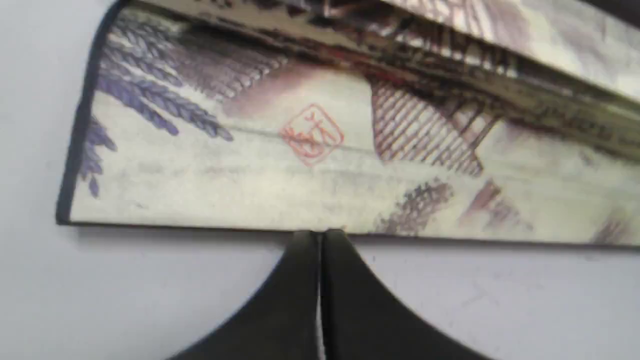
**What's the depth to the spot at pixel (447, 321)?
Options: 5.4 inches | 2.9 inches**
5.4 inches

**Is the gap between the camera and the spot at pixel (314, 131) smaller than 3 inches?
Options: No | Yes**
No

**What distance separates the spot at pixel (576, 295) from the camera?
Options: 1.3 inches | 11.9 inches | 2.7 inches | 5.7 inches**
5.7 inches

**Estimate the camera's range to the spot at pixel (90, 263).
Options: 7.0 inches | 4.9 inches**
4.9 inches

